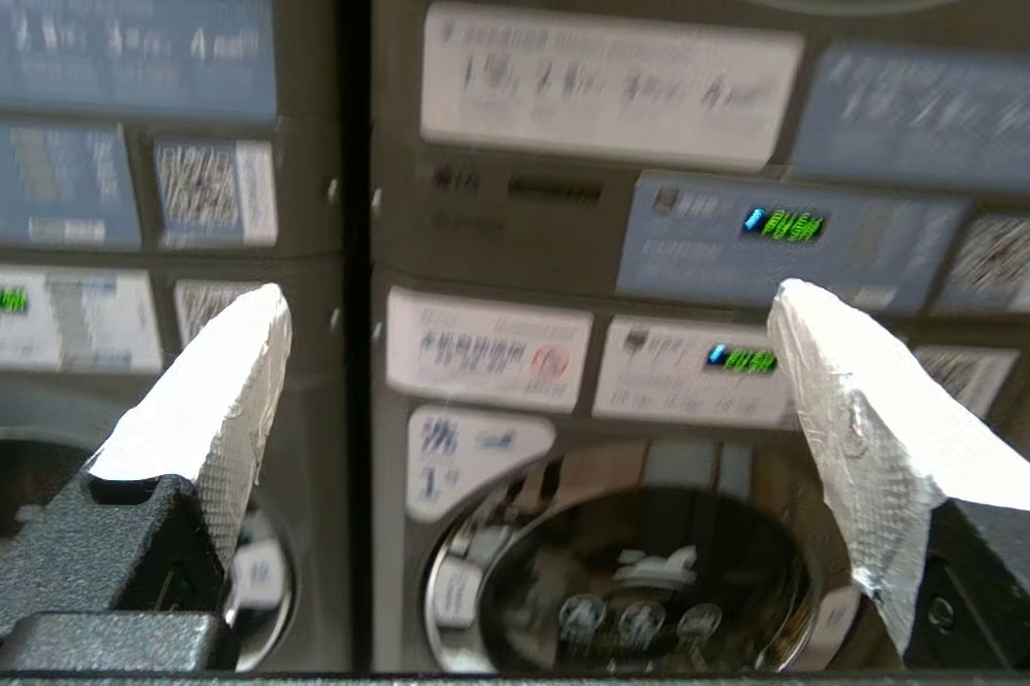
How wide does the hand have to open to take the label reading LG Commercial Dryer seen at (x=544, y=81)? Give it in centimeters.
Probably around 10.3 cm.
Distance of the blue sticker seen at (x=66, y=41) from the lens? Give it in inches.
Approximately 20.0 in.
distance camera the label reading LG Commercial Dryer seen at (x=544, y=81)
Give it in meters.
The camera is 0.512 m from the label reading LG Commercial Dryer seen at (x=544, y=81).
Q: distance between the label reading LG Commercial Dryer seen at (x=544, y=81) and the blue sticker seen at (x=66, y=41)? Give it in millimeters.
I get 375 mm.
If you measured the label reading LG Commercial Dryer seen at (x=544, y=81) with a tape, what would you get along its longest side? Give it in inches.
Somewhere around 11.3 in.
